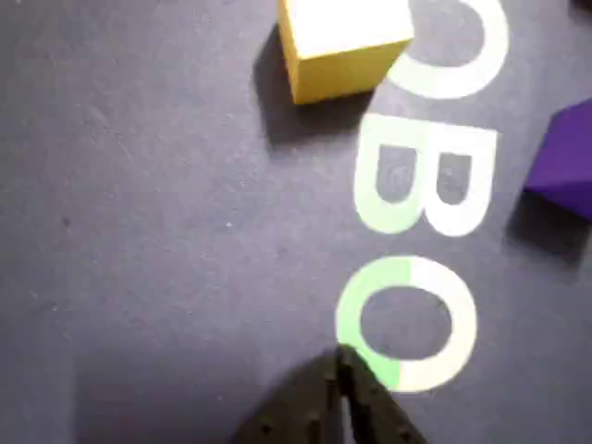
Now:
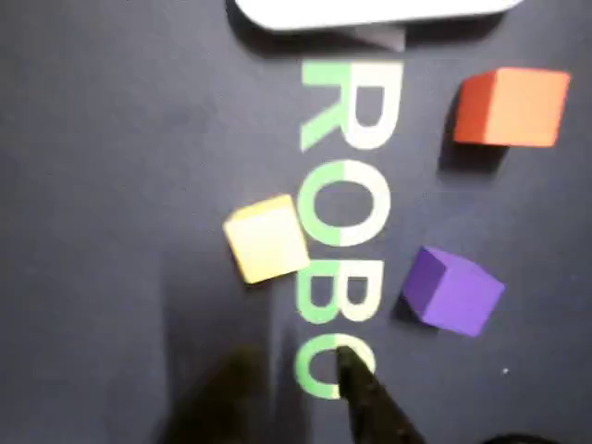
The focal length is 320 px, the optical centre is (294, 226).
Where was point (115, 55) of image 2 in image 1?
out of view
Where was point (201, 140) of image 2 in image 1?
out of view
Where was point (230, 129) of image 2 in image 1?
out of view
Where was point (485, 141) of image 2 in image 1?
out of view
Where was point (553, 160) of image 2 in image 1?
out of view
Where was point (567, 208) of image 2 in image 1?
out of view
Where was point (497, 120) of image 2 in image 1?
out of view
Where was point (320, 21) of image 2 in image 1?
out of view
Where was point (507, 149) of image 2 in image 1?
out of view
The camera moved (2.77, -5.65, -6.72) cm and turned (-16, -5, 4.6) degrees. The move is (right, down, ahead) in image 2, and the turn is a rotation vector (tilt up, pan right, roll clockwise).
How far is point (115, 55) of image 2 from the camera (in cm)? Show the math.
Match in image 1: out of view, so can't triangulate
Depth by eye ≈ 12.1 cm
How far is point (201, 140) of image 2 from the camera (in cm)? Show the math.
Match in image 1: out of view, so can't triangulate
Depth by eye ≈ 13.3 cm
